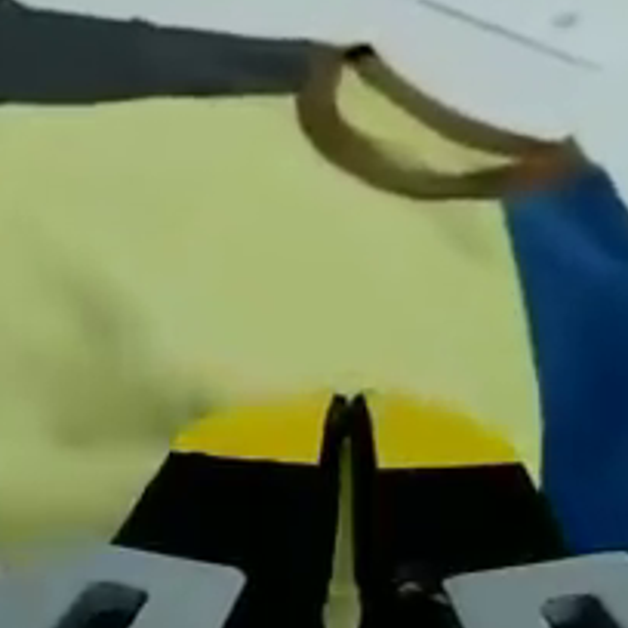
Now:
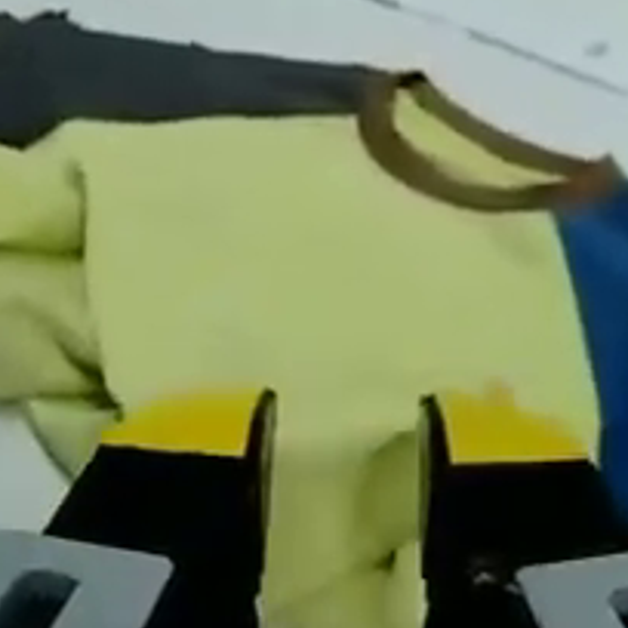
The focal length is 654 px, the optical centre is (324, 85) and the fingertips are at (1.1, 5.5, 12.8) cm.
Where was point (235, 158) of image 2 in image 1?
[172, 142]
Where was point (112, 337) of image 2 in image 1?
[34, 338]
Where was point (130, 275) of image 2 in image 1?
[58, 270]
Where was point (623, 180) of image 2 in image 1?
[585, 164]
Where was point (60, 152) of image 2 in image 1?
out of view
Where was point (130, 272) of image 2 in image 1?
[58, 267]
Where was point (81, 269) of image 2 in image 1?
out of view
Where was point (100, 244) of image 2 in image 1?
[23, 239]
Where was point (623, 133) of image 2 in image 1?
[593, 117]
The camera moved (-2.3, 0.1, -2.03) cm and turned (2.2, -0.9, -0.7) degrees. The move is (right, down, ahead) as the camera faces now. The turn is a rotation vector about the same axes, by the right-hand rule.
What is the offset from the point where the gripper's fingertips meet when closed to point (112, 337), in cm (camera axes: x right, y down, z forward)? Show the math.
Match in image 1: (34, 338)
Lens distortion: too large to triangulate
Estimated depth ≈ 18.5 cm
Right of the camera ≈ -6.6 cm
Down from the camera ≈ 7.8 cm
Offset = (right, down, depth) - fingertips = (-6.6, 7.8, 18.5) - (1.1, 5.5, 12.8) = (-7.7, 2.3, 5.7) cm
Between the fingers? no
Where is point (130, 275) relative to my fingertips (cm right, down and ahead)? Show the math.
Match in image 1: (58, 270)
Lens distortion: too large to triangulate
Estimated depth ≈ 21.4 cm
Right of the camera ≈ -6.8 cm
Down from the camera ≈ 6.6 cm
Offset = (right, down, depth) - fingertips = (-6.8, 6.6, 21.4) - (1.1, 5.5, 12.8) = (-7.9, 1.1, 8.6) cm
Between the fingers? no
